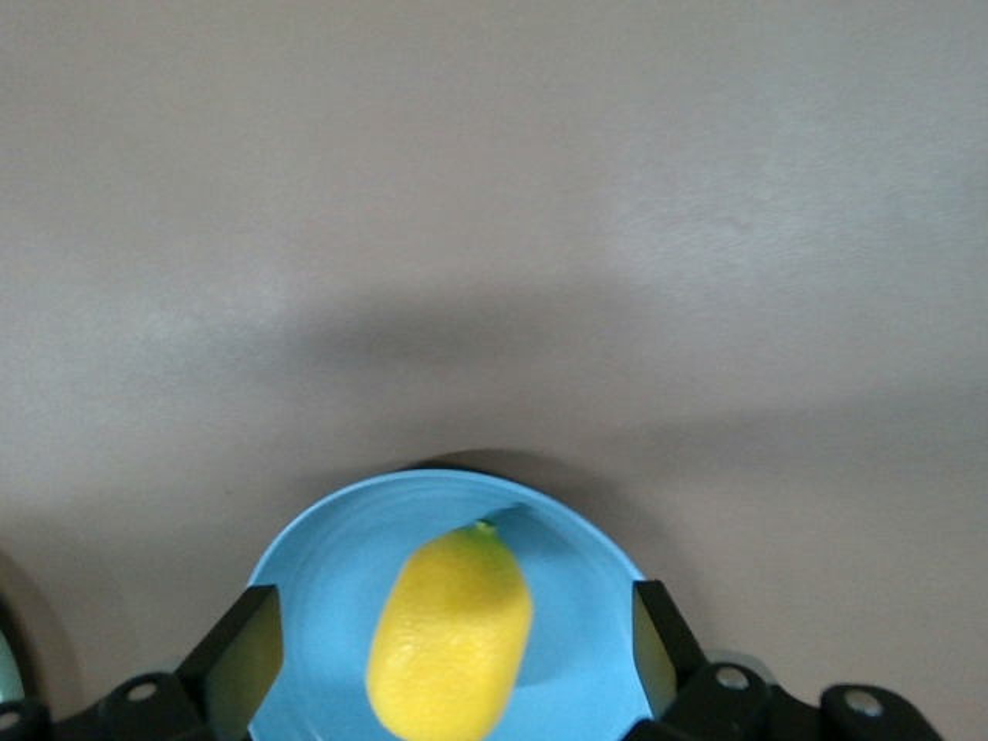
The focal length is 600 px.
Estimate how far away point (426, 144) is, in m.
0.251
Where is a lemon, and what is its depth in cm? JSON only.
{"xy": [451, 636], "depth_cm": 21.3}
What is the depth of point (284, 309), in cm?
27.2
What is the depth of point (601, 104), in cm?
23.8
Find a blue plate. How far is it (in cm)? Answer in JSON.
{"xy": [334, 562], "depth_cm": 27.2}
